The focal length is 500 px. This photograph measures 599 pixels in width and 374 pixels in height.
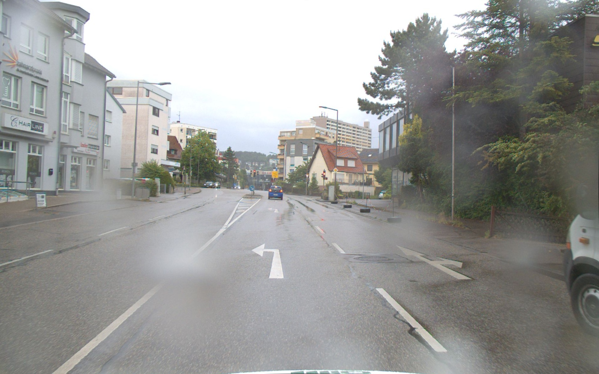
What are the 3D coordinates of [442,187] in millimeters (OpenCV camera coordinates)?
(8243, 204, 30155)

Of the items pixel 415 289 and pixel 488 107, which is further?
pixel 488 107

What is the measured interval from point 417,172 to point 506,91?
16.0 metres

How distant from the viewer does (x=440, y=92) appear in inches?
879

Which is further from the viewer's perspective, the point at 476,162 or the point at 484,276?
the point at 476,162

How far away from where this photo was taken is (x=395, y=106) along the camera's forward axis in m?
36.1

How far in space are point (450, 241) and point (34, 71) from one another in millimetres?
24461

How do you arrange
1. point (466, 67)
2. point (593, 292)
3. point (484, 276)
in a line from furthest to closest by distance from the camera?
point (466, 67) > point (484, 276) > point (593, 292)

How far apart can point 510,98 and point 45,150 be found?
81.4 feet

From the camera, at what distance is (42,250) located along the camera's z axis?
1101 centimetres

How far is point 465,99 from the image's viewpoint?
21.5 metres

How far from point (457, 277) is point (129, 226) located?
38.9 feet

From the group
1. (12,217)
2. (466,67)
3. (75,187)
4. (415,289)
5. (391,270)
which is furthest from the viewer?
(75,187)

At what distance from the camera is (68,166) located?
1431 inches

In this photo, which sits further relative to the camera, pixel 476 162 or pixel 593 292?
pixel 476 162

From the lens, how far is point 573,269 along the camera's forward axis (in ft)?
18.7

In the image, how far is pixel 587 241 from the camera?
215 inches

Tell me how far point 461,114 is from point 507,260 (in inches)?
516

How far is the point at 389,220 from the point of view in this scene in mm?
22096

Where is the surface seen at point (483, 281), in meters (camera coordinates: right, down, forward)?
(2.88, 1.50, 8.10)

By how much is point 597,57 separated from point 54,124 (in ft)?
91.2

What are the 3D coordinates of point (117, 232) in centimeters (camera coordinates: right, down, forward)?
(-567, 139, 1525)

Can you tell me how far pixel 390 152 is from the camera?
45.2 m
